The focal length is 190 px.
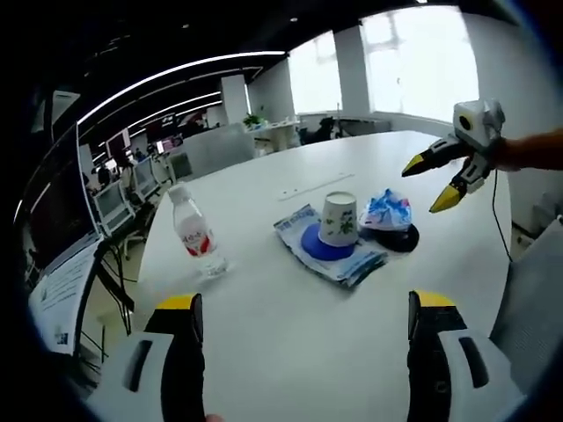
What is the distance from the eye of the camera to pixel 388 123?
2.223m

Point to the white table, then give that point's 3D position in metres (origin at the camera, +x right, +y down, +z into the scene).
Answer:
[289, 352], at (-0.012, 0.168, 0.187)

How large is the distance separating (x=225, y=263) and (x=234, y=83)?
6.009m

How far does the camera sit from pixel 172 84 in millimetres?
3115

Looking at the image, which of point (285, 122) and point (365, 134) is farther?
point (285, 122)

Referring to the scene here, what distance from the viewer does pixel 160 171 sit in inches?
107.27

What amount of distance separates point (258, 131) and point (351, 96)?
1.740 m

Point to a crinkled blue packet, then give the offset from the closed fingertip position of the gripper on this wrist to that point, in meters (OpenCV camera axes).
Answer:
[387, 211], offset (0.160, -0.059, 0.184)

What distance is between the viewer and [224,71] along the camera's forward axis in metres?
3.681

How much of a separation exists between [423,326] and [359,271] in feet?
0.680

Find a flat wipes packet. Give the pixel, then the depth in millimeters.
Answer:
[345,268], 278 millimeters

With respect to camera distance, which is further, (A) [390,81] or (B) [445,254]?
(A) [390,81]

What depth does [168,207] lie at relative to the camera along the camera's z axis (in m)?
0.624

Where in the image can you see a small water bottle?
[195, 239]

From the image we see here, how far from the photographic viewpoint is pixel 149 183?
2.004 m

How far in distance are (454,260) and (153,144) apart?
3.711m

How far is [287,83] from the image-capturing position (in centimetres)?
379.2

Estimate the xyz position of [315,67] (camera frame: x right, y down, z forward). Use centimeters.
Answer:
(31.9, -306.0, 290.8)

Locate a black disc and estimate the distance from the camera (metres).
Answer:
(400,240), 0.315 metres

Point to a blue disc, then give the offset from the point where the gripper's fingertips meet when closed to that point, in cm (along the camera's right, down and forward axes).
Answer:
(315, 248), offset (3.1, 0.7, 20.6)

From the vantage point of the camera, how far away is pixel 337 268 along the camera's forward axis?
0.284 m

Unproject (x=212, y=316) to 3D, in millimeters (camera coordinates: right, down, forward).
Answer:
(-135, 156, 235)

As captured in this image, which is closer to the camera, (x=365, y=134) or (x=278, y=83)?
(x=365, y=134)
